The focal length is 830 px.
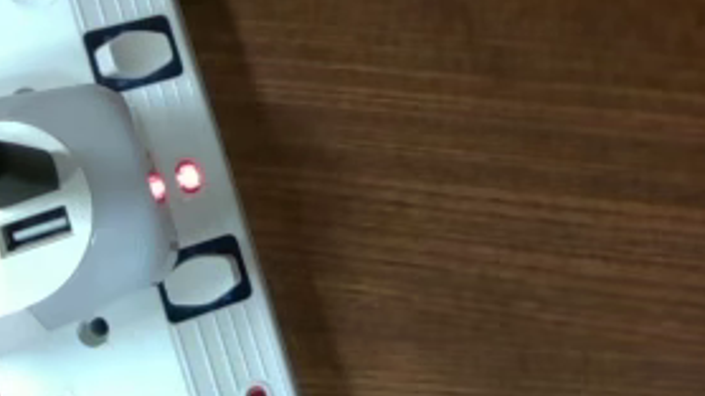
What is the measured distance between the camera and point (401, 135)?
21.2 cm

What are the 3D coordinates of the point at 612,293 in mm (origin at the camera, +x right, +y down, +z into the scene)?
(64, 23, 215)

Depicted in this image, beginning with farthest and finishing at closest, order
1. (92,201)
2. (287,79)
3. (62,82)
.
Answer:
(287,79) → (62,82) → (92,201)

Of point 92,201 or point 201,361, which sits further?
point 201,361

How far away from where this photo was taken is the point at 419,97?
0.212 metres

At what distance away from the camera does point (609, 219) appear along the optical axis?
8.47 inches

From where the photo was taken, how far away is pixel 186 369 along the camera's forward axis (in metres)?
0.185

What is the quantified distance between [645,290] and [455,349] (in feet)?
0.161

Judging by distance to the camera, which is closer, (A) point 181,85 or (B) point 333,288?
(A) point 181,85

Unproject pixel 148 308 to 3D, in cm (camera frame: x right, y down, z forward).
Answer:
(-4.6, 2.5, 18.3)

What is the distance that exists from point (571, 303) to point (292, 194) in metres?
0.075

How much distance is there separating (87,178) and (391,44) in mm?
93

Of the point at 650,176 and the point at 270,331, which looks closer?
the point at 270,331

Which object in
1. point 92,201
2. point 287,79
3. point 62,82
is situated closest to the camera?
point 92,201

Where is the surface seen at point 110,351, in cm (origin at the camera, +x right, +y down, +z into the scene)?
(-5.5, 3.5, 18.2)

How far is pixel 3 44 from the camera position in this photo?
180mm

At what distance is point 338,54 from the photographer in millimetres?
211

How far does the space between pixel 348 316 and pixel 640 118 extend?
0.290 feet

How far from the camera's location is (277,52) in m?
0.210

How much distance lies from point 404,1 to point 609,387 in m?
0.109

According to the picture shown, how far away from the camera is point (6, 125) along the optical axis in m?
0.150

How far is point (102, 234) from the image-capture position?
0.151 metres

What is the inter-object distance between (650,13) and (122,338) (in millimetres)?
152
